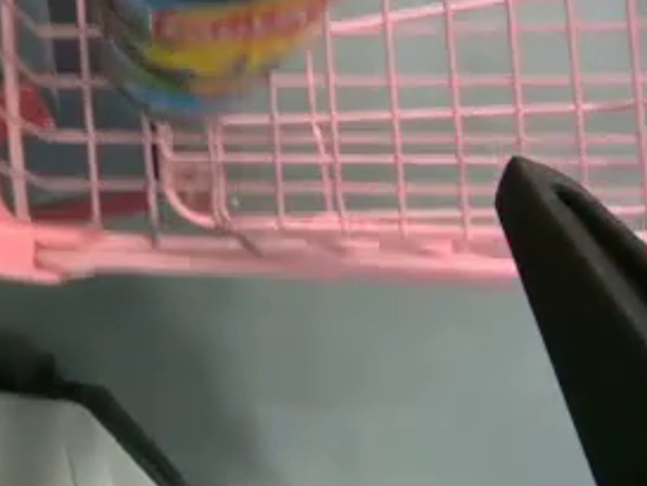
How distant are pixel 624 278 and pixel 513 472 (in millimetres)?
933

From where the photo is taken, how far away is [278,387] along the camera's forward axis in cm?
96.2

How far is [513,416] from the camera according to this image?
0.98 meters

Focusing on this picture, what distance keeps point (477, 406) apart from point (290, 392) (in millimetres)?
217

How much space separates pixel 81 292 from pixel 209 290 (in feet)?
0.53

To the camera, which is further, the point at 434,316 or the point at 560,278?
the point at 434,316

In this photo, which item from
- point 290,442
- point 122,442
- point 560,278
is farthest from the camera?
point 290,442

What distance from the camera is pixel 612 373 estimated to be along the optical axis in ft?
0.35

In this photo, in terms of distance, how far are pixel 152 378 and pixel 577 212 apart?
0.88 metres

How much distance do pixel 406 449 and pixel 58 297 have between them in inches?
18.08

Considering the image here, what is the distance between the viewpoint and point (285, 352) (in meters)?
0.96

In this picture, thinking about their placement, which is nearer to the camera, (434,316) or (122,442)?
(122,442)

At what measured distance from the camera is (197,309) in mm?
946

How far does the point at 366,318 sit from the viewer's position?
0.96 meters

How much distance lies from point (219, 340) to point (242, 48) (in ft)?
2.65

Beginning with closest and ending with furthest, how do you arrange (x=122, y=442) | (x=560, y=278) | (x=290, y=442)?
(x=560, y=278) → (x=122, y=442) → (x=290, y=442)

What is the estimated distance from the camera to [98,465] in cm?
73.1

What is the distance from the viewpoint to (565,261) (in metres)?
0.12

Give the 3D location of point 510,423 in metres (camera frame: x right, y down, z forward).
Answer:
(0.209, 0.210, 0.983)

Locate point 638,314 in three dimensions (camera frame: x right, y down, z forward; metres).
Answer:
(0.036, 0.008, 0.103)

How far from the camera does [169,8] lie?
13.7 centimetres

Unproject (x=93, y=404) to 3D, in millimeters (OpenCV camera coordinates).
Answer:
(-238, 170, 785)
